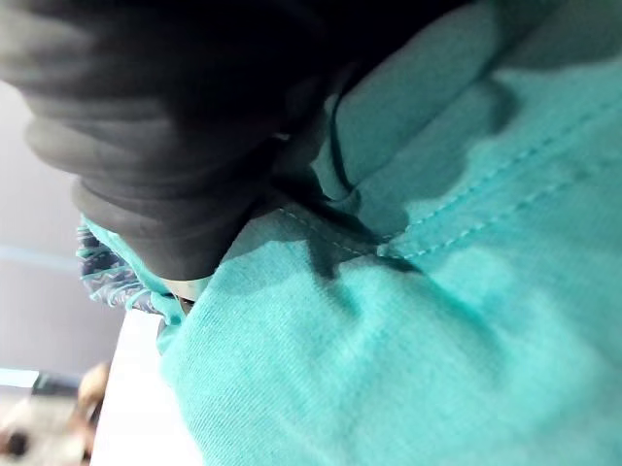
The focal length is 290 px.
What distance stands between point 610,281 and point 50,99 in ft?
0.30

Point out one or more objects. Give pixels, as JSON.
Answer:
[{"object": "teal cloth", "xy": [409, 292]}]

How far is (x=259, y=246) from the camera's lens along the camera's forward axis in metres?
0.07

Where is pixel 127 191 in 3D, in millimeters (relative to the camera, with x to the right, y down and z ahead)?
(-35, -11, 61)

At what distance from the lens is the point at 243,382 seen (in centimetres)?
6.8

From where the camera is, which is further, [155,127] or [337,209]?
[337,209]

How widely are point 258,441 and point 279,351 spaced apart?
0.067 feet

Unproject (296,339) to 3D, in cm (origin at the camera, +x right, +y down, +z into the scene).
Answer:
(-0.1, 2.1, 6.6)

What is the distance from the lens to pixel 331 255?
0.07 meters

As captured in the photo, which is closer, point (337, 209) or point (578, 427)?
point (578, 427)

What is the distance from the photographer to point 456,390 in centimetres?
5.1

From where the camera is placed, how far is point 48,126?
53mm

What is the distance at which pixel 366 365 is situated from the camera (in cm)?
5.7

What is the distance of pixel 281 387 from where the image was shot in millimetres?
65

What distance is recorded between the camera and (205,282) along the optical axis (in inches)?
3.36

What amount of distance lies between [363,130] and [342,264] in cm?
3.0

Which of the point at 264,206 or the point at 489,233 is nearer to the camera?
the point at 489,233
